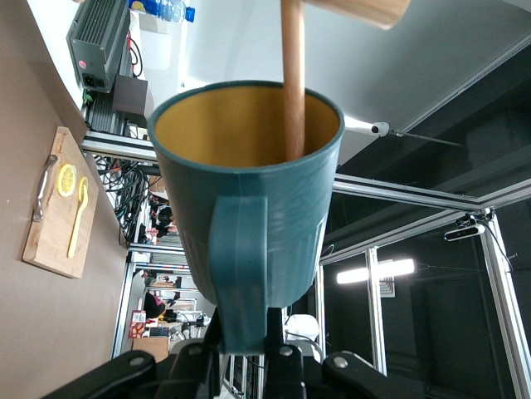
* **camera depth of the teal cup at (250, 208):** 10.1 centimeters
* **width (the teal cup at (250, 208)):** 6.0 centimeters
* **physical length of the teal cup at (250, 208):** 10.7 centimeters
